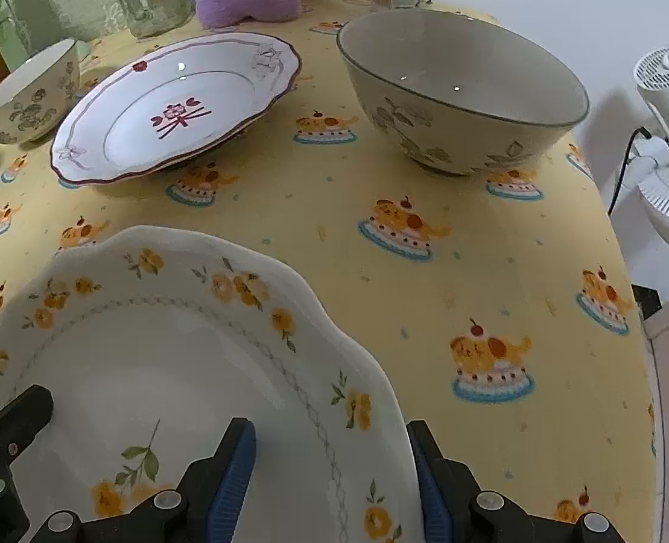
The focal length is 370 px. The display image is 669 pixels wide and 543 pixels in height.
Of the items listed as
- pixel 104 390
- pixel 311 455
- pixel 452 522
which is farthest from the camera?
pixel 104 390

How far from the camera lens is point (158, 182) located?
20.5 cm

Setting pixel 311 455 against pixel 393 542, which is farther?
pixel 311 455

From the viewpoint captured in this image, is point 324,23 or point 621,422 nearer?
point 621,422

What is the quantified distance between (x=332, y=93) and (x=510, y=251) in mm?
161

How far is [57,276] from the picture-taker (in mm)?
130

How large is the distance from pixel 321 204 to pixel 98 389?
137mm

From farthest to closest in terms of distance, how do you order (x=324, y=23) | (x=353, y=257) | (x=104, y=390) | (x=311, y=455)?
(x=324, y=23), (x=353, y=257), (x=104, y=390), (x=311, y=455)

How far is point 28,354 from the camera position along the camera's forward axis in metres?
0.125

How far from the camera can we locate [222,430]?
0.119 m

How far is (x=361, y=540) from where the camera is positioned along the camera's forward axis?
86 millimetres

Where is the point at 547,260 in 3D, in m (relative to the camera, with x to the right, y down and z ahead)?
(0.110, -0.010, 0.170)

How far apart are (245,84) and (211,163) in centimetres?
7.9

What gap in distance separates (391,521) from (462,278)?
11.3 cm

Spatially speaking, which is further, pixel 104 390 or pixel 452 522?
pixel 104 390

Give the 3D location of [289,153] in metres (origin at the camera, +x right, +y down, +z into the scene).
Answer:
(-0.026, -0.070, 0.209)

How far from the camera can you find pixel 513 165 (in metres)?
0.154

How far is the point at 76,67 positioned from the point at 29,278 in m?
0.206

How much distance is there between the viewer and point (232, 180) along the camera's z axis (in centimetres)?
20.0

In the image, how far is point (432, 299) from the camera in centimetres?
15.9

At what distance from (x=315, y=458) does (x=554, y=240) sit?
0.164 m

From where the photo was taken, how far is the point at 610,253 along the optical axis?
6.89 inches

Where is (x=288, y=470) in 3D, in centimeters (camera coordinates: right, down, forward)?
(-1.5, 6.4, 10.8)
